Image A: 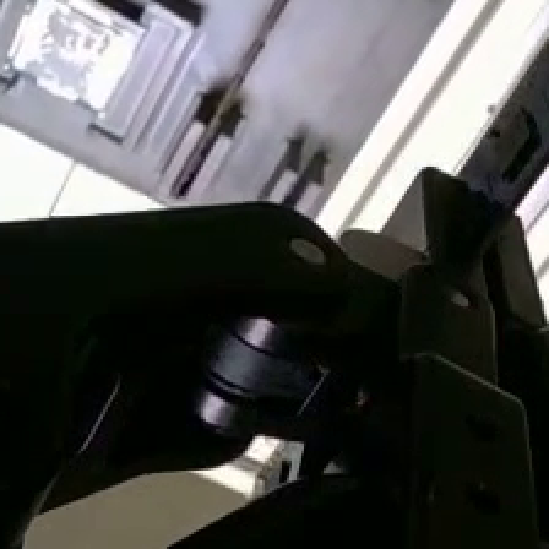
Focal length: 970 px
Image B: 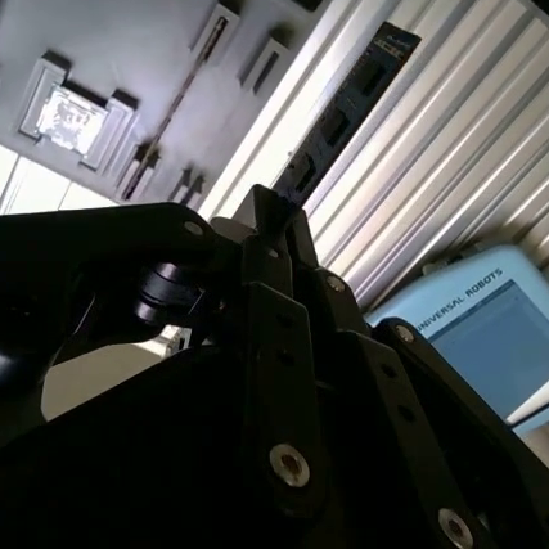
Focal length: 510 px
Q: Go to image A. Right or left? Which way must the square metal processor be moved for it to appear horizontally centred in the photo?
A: Right
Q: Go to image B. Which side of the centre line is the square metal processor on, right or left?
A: Left
